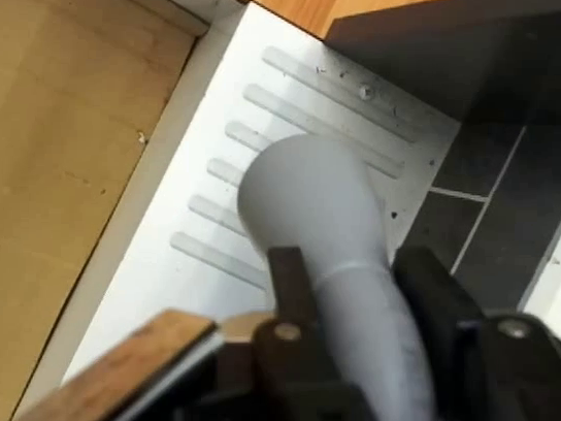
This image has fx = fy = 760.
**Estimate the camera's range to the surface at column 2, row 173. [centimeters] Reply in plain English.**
Along the camera's viewing axis, the surface at column 2, row 173 is 40.6 cm out.

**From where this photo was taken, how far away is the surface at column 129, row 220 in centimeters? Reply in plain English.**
The range from the camera to the surface at column 129, row 220 is 36.9 cm.

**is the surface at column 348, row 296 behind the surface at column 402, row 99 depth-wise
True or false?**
False.

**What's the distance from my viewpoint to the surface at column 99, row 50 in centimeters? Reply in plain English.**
Judging by eye, the surface at column 99, row 50 is 41.3 cm from the camera.

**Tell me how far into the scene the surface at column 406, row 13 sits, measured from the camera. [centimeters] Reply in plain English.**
Along the camera's viewing axis, the surface at column 406, row 13 is 28.2 cm out.

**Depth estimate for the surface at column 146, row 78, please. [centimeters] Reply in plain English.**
The camera depth at the surface at column 146, row 78 is 42.7 cm.

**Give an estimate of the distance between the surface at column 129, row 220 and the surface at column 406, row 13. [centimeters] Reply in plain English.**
Between the surface at column 129, row 220 and the surface at column 406, row 13, the distance is 16.7 cm.

